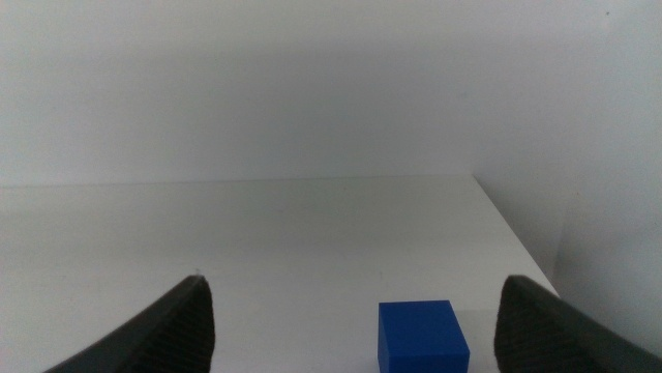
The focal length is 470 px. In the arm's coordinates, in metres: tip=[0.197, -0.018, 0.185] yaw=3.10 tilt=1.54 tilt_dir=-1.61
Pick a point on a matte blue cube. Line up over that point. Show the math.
Matte blue cube: at (421, 347)
Where the gripper would land: below the picture
Error right in the picture ≈ 0.047 m
Error up in the picture ≈ 0.143 m
Picture right, in the arm's axes = (cos(yaw), sin(yaw)) = (cos(3.10), sin(3.10)) = (-0.999, 0.042)
Picture up, in the arm's axes = (-sin(yaw), cos(yaw)) = (-0.042, -0.999)
Move = error right × picture right + error up × picture up = 0.047 × (-0.999, 0.042) + 0.143 × (-0.042, -0.999) = (-0.053, -0.141) m
Target = tip + move = (0.197, -0.018) + (-0.053, -0.141) = (0.144, -0.159) m
Distance to move = √((-0.053)² + (-0.141)²) = 0.151 m
Lined up already (within 0.02 m)? 0.151 ≥ 0.02, so no
